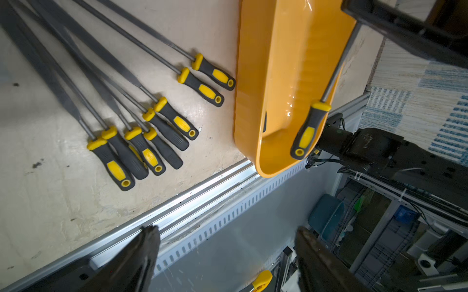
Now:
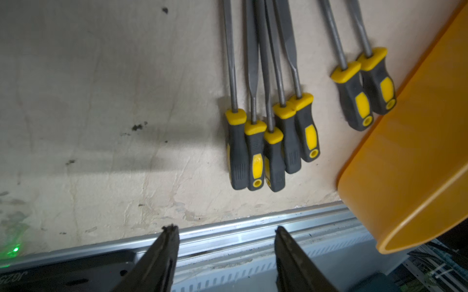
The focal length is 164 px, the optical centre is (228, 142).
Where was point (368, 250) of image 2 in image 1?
[302, 181]
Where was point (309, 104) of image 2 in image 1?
[166, 104]
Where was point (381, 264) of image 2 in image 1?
[323, 187]
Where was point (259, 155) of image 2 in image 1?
[147, 149]
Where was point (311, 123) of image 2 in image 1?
[177, 115]
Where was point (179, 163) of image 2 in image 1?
[89, 177]
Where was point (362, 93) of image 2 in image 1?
[201, 84]
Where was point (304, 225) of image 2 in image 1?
[232, 183]
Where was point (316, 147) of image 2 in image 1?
[192, 128]
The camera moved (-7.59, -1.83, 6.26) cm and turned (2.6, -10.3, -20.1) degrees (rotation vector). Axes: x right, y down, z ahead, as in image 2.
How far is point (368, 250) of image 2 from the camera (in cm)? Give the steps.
Match in image 1: (302, 181)
Lens distortion: small, but non-square pixels can throw off triangulation
Depth by eye: about 37.0 cm
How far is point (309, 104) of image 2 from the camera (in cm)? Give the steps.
Match in image 1: (166, 104)
Lens distortion: small
Corrected for the turn = (166, 104) rotated by (-2.6, 10.3, 20.1) degrees = (212, 100)
Shift in x = 212 - 309 = -97 px
Pixels from centre = 212 - 228 = -16 px
Depth = (focal length * move right - pixels from centre * move ahead) / shift = (164 * (-7.59) - (-16) * 6.26) / (-97) = (-1244.76 - (-100.16)) / (-97) = -1144.6 / (-97) = 11.8 cm
